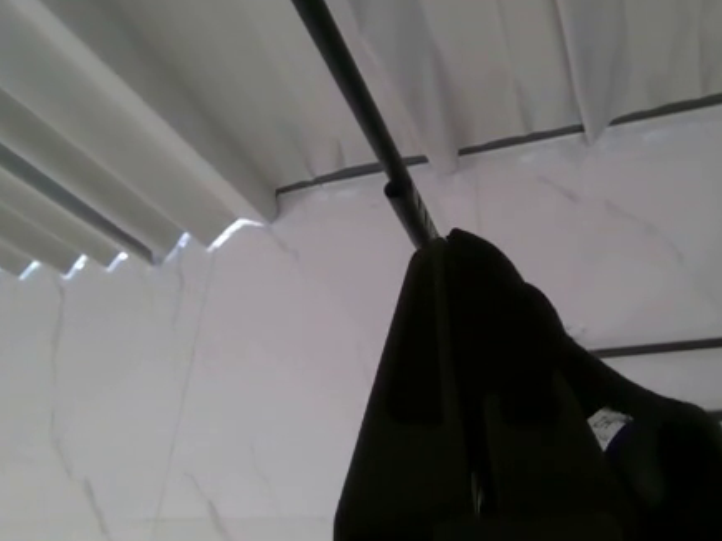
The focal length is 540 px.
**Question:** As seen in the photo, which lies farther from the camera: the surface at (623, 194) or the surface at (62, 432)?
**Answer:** the surface at (62, 432)

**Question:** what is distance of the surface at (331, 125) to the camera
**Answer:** 1.49m

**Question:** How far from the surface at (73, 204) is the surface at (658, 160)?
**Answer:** 1.55m

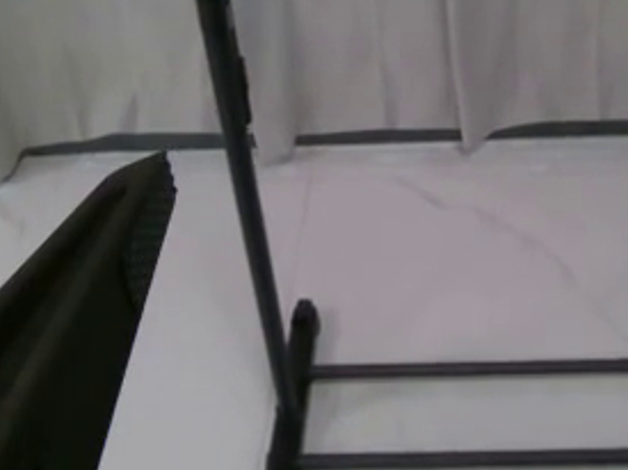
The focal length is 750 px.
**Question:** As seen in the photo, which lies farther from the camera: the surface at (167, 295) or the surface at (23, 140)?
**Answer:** the surface at (23, 140)

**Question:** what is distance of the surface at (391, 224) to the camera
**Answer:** 1.31m

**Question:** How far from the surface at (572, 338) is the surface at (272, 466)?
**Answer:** 0.47m

